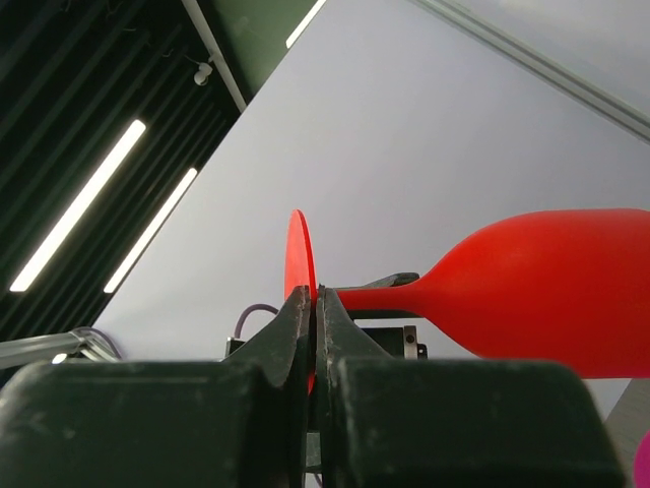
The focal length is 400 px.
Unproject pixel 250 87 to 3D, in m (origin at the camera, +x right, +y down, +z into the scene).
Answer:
(-0.378, -0.876, 2.170)

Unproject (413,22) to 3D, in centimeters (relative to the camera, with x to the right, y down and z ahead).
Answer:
(20.7, -49.4, 86.6)

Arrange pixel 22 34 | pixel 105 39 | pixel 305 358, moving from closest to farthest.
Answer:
pixel 305 358
pixel 22 34
pixel 105 39

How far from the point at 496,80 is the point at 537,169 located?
0.686 feet

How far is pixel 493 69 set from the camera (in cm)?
84.8

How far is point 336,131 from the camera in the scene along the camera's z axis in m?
0.851

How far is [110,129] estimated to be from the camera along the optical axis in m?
1.720

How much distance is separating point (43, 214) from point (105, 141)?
397 mm

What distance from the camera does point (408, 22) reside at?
2.844 feet

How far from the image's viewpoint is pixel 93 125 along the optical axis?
1.623 m

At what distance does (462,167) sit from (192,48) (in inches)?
57.29

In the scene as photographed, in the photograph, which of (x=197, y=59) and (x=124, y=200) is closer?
(x=197, y=59)

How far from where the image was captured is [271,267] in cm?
83.1

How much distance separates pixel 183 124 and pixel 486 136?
1599 mm

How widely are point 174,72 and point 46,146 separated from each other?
61.7 centimetres

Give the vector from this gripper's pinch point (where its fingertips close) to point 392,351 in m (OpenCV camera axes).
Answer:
(0.055, 0.056, 0.137)

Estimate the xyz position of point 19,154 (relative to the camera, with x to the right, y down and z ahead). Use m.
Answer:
(-1.075, -0.339, 1.416)

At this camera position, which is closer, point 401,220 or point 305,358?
point 305,358

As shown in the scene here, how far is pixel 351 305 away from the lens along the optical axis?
0.541ft

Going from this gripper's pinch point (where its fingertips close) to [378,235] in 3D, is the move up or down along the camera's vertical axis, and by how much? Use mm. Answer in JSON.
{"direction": "up", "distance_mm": 45}

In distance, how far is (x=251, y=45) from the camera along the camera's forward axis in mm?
1798

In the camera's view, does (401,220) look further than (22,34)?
No

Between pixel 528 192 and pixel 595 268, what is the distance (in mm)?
756

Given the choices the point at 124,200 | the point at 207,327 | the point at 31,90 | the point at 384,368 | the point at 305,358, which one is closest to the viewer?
the point at 384,368

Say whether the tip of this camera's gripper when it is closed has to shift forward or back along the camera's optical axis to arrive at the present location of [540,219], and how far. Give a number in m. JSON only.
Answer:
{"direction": "forward", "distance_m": 0.024}

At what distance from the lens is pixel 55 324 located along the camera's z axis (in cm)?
213.8

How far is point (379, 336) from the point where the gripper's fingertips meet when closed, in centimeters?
15.6
